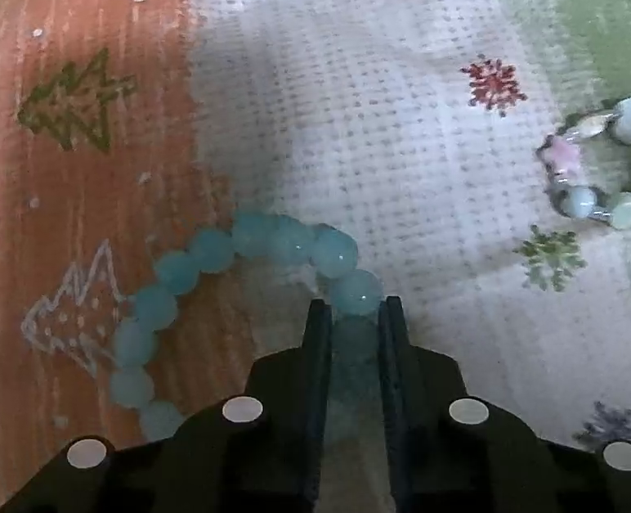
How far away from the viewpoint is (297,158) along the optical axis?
141 millimetres

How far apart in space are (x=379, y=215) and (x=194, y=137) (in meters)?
0.058

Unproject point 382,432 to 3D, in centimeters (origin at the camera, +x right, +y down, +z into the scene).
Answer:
(1.6, 4.5, 12.2)

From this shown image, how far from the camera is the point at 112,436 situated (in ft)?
0.392

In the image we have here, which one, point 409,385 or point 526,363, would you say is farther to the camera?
point 526,363

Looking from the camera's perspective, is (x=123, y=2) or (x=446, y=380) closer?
(x=446, y=380)

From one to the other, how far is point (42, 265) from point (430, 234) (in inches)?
4.39

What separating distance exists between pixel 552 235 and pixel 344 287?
6.4 centimetres

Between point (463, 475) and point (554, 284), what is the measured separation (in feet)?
0.281

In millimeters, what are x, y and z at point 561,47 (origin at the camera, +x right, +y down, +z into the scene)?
(89, -74, 155)

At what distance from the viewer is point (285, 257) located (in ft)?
0.438

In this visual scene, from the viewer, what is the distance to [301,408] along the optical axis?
0.263ft

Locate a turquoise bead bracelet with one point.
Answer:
[213, 263]

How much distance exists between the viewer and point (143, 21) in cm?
15.2

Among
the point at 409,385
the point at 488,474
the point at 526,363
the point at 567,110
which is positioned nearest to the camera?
the point at 488,474

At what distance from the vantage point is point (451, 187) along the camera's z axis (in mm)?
140

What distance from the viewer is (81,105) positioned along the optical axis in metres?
0.143

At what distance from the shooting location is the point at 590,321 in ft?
0.428

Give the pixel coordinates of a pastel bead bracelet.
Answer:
(624, 165)
